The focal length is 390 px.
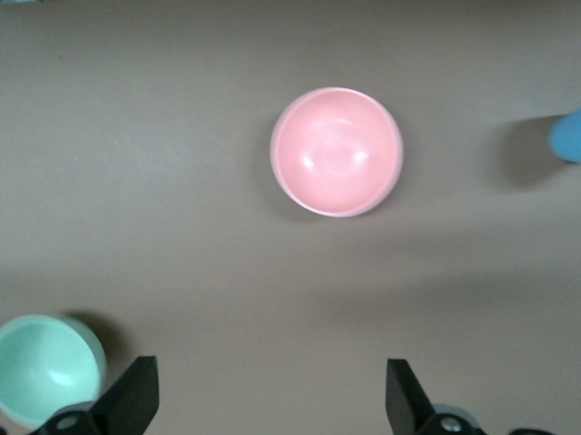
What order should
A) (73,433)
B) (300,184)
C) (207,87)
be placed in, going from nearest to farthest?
(73,433), (300,184), (207,87)

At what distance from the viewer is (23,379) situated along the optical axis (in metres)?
0.490

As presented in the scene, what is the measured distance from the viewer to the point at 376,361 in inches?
19.03

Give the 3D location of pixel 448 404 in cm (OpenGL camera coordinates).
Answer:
(20.1, -23.9, -48.2)

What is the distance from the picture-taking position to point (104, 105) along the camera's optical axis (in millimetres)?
483

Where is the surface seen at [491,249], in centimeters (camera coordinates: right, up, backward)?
(24.5, -3.9, -46.4)

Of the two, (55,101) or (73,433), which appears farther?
(55,101)

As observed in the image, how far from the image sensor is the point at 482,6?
1.459ft

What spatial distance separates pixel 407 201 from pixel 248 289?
224 mm

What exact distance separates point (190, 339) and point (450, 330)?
0.329 m

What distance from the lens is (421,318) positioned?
476 mm

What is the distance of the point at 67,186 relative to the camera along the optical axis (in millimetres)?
494

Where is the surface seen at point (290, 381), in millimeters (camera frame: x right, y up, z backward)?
(0, -211, -493)

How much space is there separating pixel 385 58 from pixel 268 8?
0.493ft

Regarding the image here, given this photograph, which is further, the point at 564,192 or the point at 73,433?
the point at 564,192

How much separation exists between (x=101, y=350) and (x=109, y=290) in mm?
75

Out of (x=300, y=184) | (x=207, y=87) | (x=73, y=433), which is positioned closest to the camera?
(x=73, y=433)

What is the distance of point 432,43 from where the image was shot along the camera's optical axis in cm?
45.1

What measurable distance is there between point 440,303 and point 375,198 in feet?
0.541

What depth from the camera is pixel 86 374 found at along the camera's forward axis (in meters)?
0.497

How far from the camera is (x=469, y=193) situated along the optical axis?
1.514 ft

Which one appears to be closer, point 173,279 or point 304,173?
point 304,173

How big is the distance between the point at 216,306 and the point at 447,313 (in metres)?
0.289
